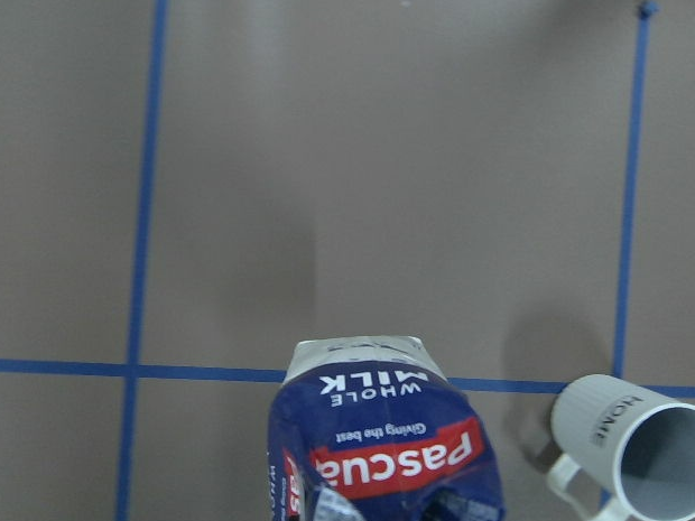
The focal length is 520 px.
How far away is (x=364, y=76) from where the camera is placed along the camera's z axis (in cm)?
41.8

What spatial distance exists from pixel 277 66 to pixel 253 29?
0.110 feet

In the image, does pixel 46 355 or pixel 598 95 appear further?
pixel 598 95

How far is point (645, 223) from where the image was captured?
447 millimetres

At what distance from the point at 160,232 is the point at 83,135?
0.307ft

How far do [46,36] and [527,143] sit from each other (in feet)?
1.267

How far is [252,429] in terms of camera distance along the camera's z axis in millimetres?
416

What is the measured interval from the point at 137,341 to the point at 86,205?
11.1 centimetres

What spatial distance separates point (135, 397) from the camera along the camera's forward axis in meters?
0.407

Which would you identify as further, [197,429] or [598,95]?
[598,95]

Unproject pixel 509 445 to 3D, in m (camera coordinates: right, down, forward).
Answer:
(0.136, 0.156, 0.439)

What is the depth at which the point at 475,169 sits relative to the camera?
42.9 centimetres

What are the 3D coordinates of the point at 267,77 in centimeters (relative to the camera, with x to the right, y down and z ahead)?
(-6.3, -14.4, 41.0)

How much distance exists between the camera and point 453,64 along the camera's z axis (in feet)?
1.394

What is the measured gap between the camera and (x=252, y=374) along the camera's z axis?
1.361ft

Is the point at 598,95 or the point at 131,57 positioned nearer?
the point at 131,57

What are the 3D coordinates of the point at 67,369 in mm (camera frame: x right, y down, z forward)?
(-216, 84, 401)

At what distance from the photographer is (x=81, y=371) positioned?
1.319 ft

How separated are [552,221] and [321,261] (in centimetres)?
19.6

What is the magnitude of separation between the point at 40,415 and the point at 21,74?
0.261 metres

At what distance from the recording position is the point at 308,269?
1.370ft
